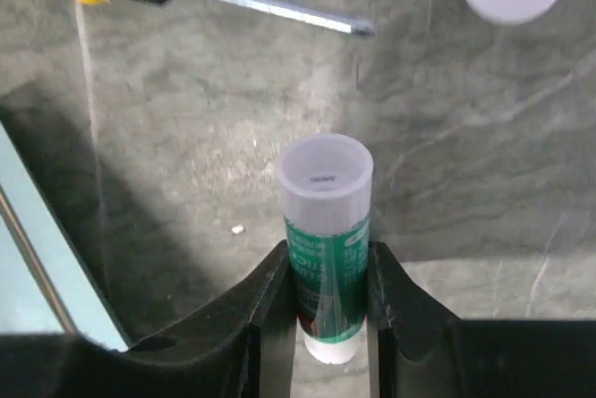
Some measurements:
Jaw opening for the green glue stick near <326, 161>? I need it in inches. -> Approx. 0.7 in.
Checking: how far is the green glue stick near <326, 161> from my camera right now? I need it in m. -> Approx. 0.104 m.
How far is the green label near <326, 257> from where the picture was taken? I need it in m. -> Approx. 0.112 m.
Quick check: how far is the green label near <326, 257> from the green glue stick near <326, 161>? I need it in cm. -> Approx. 2.3 cm.
